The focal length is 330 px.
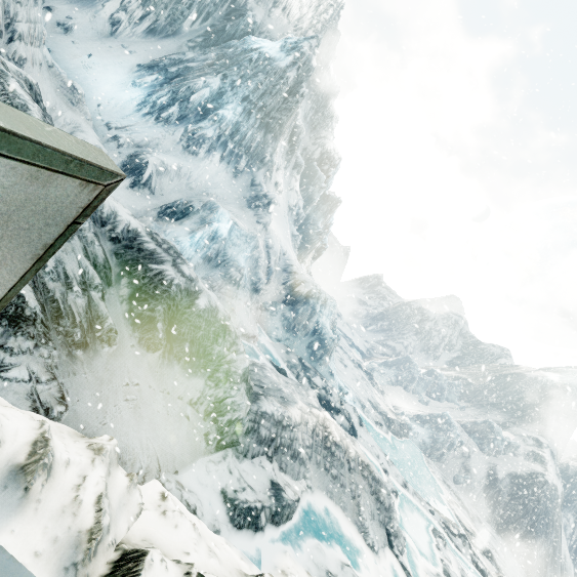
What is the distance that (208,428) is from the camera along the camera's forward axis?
33.7 ft

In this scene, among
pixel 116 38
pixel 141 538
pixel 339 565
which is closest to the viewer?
pixel 141 538

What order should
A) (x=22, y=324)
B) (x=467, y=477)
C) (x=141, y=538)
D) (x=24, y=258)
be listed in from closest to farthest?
(x=24, y=258), (x=141, y=538), (x=22, y=324), (x=467, y=477)

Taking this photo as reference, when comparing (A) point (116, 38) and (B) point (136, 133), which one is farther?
(A) point (116, 38)

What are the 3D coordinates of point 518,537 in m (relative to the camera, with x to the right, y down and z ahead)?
(29.65, 32.28, 42.21)

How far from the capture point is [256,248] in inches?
898

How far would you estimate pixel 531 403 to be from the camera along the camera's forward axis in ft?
207

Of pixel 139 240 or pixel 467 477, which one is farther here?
pixel 467 477

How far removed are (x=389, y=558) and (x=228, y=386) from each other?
11706 mm

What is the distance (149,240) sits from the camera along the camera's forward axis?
38.9 feet

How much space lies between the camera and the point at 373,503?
52.5 feet

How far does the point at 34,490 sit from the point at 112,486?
1.48 m

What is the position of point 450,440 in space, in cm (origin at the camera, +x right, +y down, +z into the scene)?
(2285, 2152, 4633)

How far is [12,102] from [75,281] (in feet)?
20.7

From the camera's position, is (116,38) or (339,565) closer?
(339,565)

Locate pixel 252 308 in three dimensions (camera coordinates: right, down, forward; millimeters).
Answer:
(-2664, 1533, 23977)

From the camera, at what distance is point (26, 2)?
15.1 meters

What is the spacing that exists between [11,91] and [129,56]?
64.6 feet

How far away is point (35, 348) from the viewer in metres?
6.73

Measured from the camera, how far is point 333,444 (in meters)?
16.0

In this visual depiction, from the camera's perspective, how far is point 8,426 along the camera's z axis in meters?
5.19

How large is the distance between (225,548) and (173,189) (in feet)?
67.7

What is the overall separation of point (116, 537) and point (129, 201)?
17.3m
